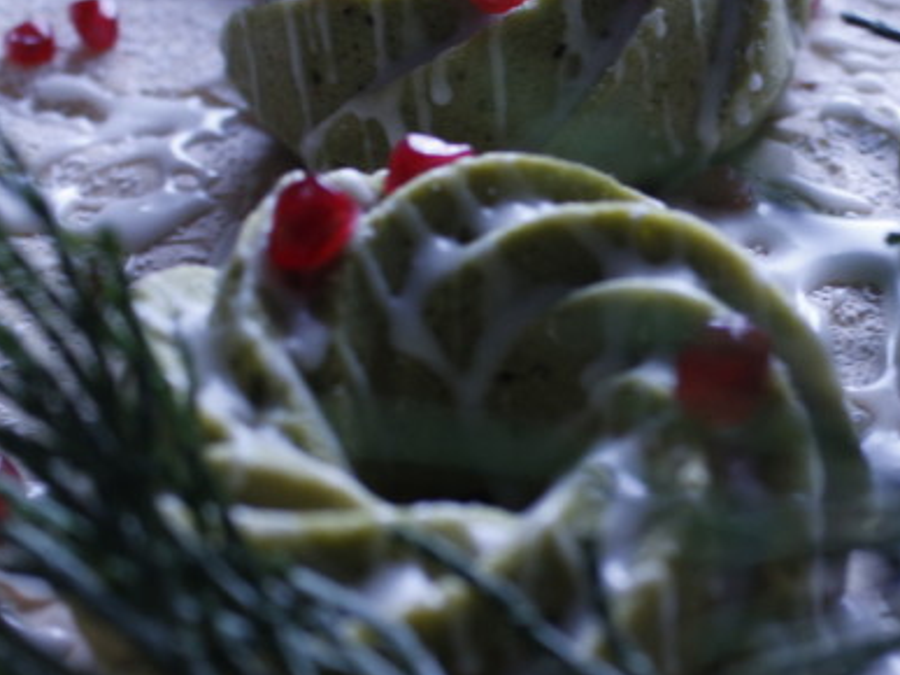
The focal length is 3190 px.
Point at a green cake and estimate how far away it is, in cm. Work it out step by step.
Pixel: (524, 420)
Edge pixels: (147, 280), (824, 552)
Apparent size = √((824 − 147)² + (552 − 280)²) = 730 px
Real size ≈ 8.2 cm
Depth = focal length × real size ÷ apparent size = 3190 × 8.2 ÷ 730 = 35.8 cm
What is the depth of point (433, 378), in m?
0.370
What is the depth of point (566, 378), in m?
0.367
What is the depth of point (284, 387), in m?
0.356
